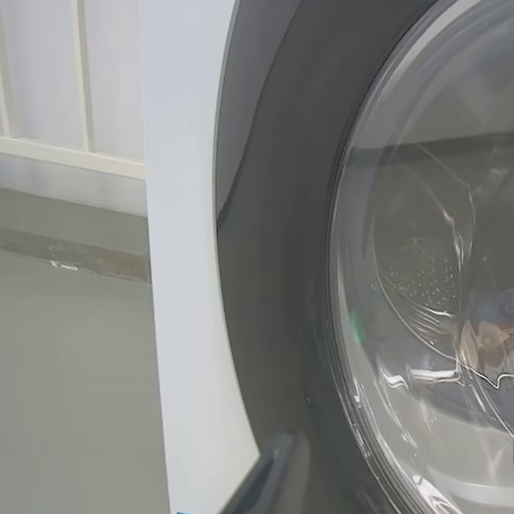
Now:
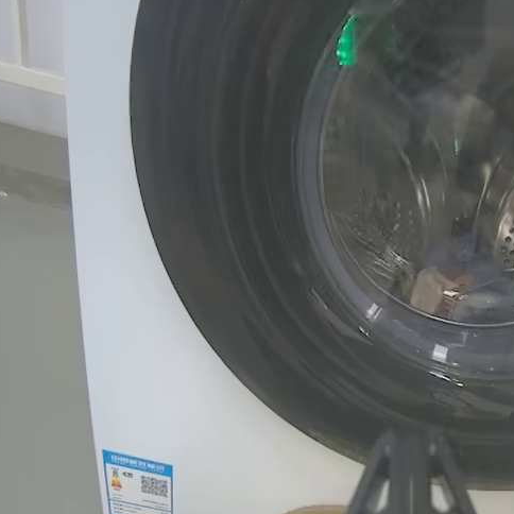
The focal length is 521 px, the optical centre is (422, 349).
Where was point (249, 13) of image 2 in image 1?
[308, 118]
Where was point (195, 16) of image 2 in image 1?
[262, 126]
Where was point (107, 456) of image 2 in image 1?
out of view
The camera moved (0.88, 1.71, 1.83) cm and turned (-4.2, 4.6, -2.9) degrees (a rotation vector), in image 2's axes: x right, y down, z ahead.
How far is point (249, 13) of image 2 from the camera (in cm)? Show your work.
Same point in image 1: (308, 118)
Lens distortion: too large to triangulate
Depth ≈ 27.7 cm
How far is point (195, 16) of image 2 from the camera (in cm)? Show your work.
Same point in image 1: (262, 126)
Lens distortion: too large to triangulate
Depth ≈ 26.8 cm
